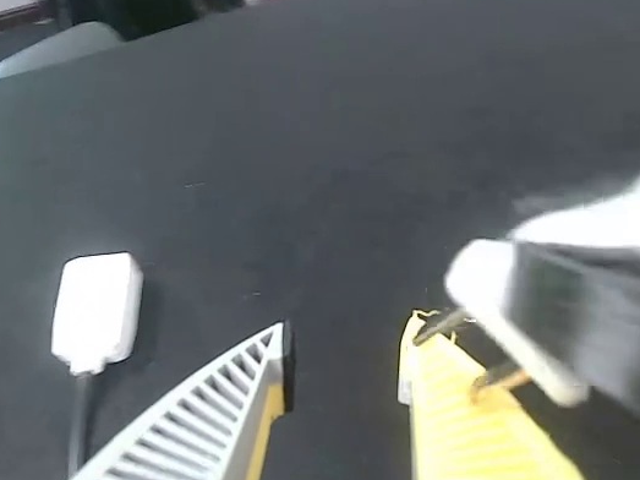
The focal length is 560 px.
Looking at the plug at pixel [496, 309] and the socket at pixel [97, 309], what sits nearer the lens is the plug.
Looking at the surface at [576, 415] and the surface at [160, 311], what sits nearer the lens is the surface at [576, 415].
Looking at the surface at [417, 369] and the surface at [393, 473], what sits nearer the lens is the surface at [417, 369].
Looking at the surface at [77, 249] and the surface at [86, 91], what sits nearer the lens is the surface at [77, 249].
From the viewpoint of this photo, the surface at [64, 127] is fifteen inches away.
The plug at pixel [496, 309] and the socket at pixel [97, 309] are eight inches apart.
